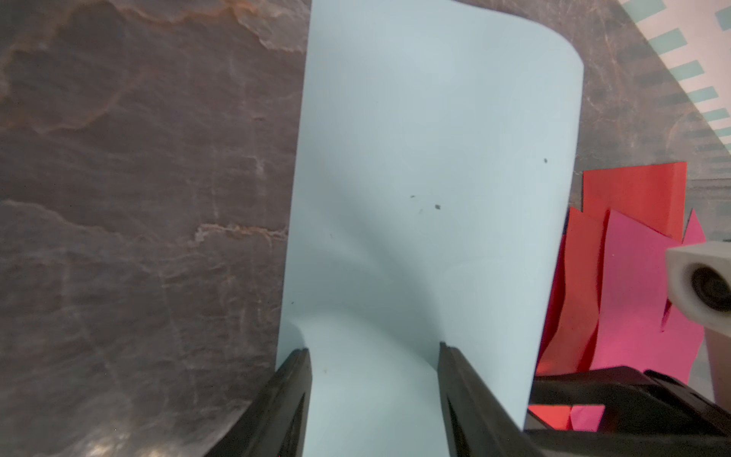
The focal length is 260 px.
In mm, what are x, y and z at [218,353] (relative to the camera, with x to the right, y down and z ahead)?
(-50, 41, 85)

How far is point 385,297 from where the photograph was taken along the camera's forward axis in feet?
0.352

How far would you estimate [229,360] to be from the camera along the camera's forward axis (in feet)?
0.283

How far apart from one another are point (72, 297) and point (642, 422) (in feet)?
0.770

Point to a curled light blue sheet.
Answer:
(435,158)

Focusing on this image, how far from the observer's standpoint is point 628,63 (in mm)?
198

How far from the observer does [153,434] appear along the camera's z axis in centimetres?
7.8

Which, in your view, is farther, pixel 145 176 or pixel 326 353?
pixel 326 353

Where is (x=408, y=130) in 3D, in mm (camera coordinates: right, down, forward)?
(15, -33, 99)

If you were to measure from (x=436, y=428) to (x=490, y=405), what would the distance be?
0.078 meters

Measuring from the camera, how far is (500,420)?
6.2 centimetres

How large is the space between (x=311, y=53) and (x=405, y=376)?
0.129 meters

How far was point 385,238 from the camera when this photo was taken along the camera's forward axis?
104 millimetres

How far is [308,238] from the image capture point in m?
0.094

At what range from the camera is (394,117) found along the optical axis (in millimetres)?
98

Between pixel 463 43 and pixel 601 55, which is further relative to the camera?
pixel 601 55

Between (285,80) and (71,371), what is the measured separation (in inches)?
3.95

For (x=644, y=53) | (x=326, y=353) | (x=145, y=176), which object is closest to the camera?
(x=145, y=176)
